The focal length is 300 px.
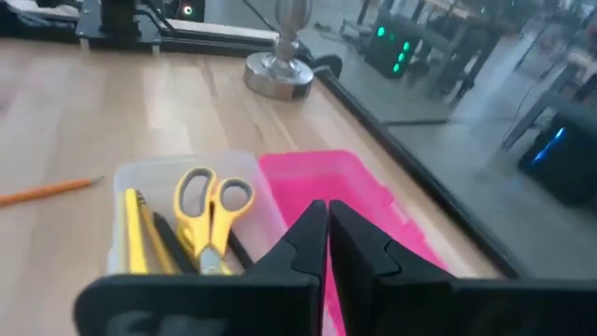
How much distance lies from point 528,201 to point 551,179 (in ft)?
1.244

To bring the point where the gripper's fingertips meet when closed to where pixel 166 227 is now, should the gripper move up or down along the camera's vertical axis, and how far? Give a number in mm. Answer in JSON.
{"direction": "down", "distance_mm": 35}

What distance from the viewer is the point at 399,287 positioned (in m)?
0.054

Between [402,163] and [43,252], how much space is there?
16.98 inches

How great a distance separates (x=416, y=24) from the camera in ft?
10.315

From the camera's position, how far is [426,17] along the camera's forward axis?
3.161 meters

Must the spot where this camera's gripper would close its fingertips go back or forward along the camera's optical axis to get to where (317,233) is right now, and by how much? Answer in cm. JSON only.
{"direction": "back", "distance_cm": 3.0}

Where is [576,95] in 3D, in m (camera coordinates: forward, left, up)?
(2.339, -2.173, 0.556)

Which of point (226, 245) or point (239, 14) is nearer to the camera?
point (226, 245)

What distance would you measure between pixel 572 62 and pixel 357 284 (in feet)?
10.193

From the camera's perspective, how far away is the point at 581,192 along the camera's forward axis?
2.174 metres

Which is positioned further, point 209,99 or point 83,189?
point 209,99

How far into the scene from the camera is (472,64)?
325.2 cm

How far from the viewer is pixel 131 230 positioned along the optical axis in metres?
0.254

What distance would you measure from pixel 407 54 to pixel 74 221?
3.507 m

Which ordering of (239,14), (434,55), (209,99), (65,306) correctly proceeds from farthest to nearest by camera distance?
1. (239,14)
2. (434,55)
3. (209,99)
4. (65,306)

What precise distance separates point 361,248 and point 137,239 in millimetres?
235

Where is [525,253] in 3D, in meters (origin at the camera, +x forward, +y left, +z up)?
(1.715, -1.301, -0.494)

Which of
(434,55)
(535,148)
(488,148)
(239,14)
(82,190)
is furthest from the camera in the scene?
(239,14)

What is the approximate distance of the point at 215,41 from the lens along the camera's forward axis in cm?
61.6

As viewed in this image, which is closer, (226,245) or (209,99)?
(226,245)

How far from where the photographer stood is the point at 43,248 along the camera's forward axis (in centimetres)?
23.7

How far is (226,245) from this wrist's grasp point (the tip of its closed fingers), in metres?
0.176

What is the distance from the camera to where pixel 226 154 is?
0.326 metres

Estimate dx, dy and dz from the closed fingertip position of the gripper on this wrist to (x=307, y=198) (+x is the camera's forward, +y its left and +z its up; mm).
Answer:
(245, 0, -18)

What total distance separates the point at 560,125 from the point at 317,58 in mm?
2535

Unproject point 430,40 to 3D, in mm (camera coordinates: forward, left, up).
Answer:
(3068, -1347, 1290)
